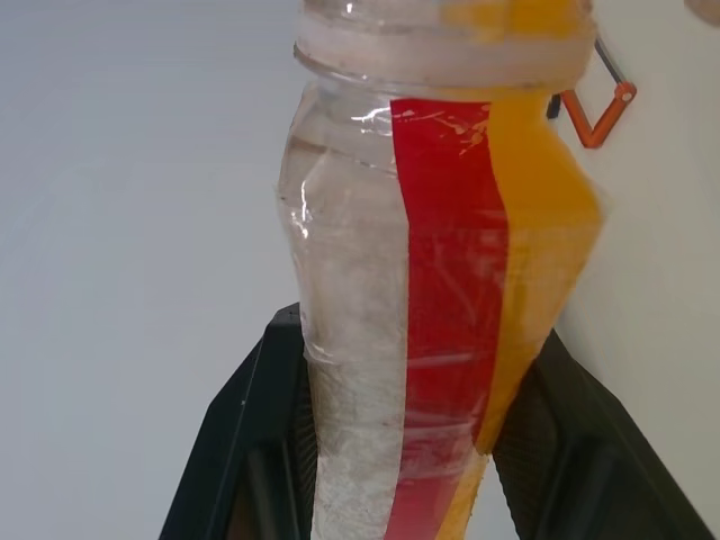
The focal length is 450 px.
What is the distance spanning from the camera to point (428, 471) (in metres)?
0.078

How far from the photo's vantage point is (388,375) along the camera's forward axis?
6.6 centimetres

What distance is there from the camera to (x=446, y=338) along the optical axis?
0.202 feet

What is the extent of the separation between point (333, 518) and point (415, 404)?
39 millimetres

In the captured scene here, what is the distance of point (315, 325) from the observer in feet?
0.221

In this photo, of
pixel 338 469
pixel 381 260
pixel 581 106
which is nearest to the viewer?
pixel 381 260

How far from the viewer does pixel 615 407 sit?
0.064 meters

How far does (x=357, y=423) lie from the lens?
0.239 feet

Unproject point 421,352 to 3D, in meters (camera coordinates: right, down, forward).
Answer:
(0.009, 0.012, 0.063)

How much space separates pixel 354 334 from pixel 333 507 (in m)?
0.044

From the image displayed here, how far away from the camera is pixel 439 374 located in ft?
0.212

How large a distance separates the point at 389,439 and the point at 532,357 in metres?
0.027

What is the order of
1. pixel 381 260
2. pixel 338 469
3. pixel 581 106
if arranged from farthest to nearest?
pixel 581 106, pixel 338 469, pixel 381 260

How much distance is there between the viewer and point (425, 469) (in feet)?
0.254

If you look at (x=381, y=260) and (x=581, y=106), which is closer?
(x=381, y=260)

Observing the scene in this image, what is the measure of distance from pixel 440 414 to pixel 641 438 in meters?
0.029

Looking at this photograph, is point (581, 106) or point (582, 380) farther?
point (581, 106)

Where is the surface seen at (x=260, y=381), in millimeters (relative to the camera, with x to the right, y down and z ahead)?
(-15, 17, 67)

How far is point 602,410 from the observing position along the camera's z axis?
0.063m

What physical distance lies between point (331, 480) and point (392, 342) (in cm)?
3.7

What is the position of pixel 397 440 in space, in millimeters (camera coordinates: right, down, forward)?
(6, 28, 73)
